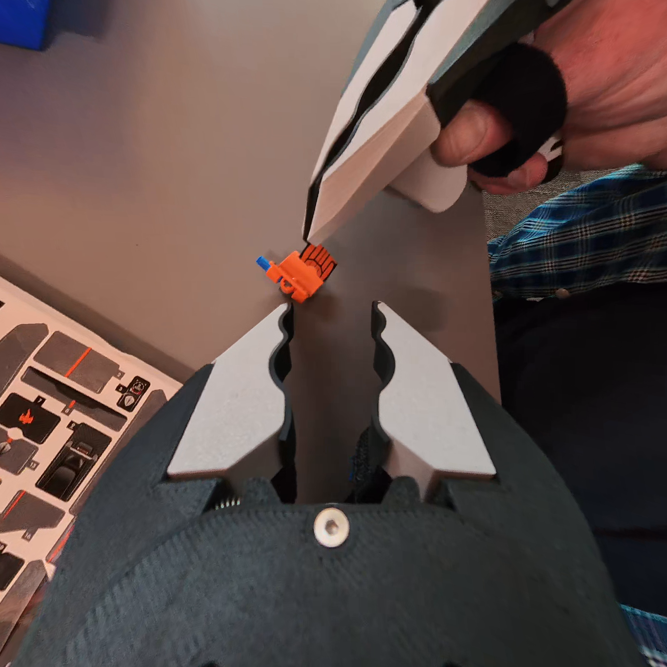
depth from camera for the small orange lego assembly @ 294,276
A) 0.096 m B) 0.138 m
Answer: B
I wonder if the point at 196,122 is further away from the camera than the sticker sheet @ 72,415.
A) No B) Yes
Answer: B
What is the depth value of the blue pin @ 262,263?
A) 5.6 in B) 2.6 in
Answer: A
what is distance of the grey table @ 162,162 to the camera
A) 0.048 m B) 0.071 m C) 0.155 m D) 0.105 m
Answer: C
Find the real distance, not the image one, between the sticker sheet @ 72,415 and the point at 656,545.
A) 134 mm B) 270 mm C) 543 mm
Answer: B
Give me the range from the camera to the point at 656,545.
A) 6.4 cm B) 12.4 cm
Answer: B
